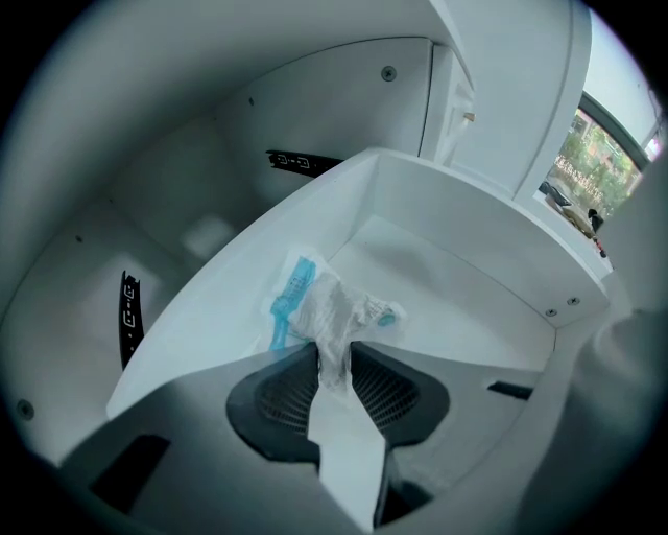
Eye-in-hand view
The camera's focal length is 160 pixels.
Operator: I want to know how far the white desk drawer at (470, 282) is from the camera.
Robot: 13.9 centimetres
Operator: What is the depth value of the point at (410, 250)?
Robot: 16.6 centimetres
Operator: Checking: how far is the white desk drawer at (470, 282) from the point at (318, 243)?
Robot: 16.5 centimetres
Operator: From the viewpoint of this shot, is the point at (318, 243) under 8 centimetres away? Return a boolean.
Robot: false
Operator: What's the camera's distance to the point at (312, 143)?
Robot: 18.6 centimetres
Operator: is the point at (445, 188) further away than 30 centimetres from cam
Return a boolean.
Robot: false
